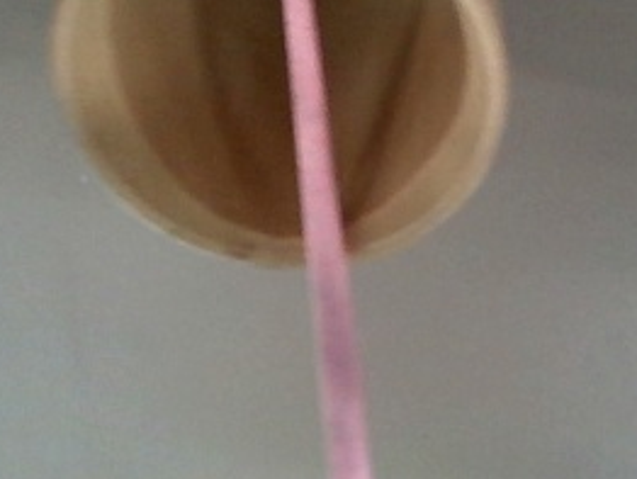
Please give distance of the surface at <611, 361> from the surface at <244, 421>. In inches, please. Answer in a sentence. The distance is about 6.5 inches.
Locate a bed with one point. This photo doesn't show any bed.
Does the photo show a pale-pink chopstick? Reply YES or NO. YES
